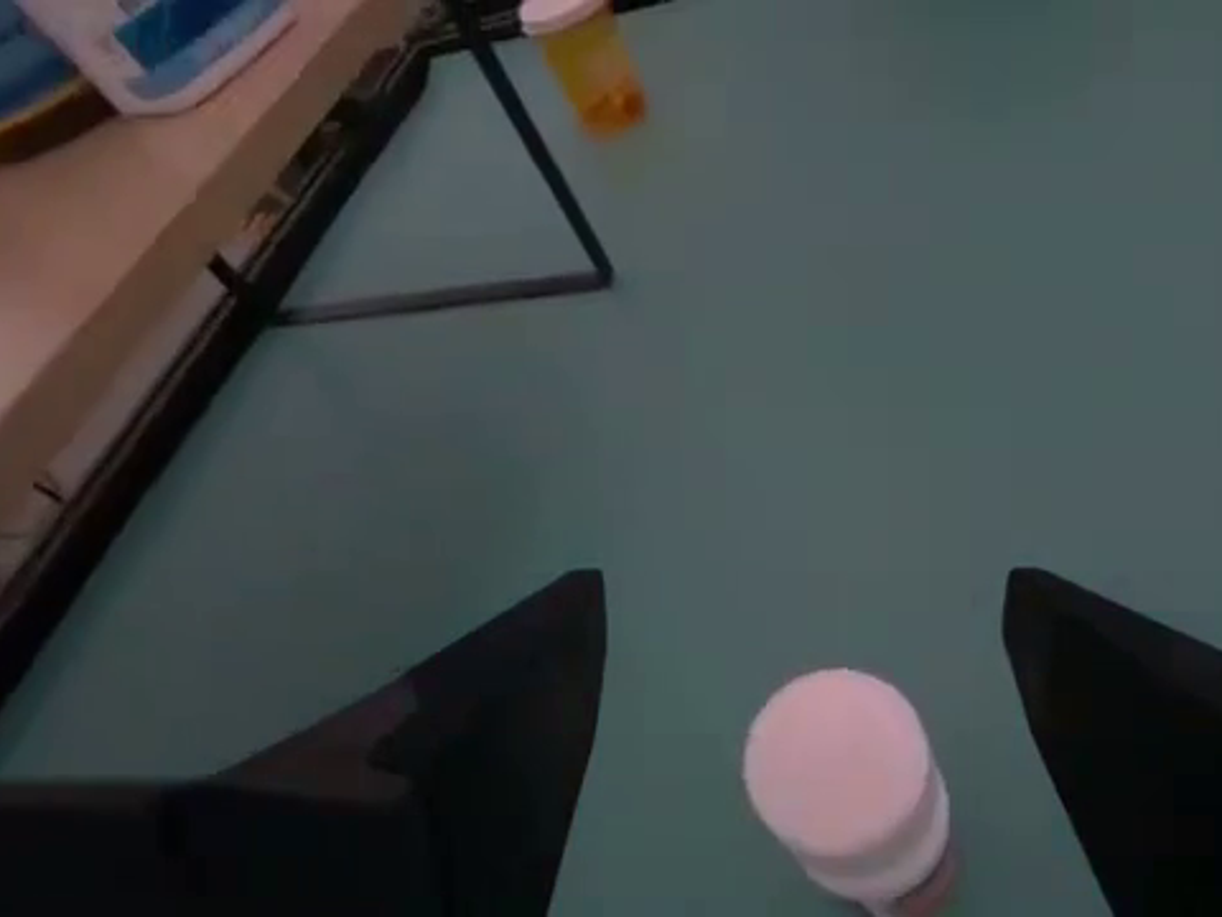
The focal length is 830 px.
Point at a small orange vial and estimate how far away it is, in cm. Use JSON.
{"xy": [599, 75], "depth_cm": 41.9}
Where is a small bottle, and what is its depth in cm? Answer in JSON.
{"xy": [841, 775], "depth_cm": 13.8}
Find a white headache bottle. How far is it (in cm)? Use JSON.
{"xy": [156, 49], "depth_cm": 21.8}
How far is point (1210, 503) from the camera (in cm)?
21.7
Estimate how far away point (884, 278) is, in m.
0.316
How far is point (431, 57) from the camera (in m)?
0.588
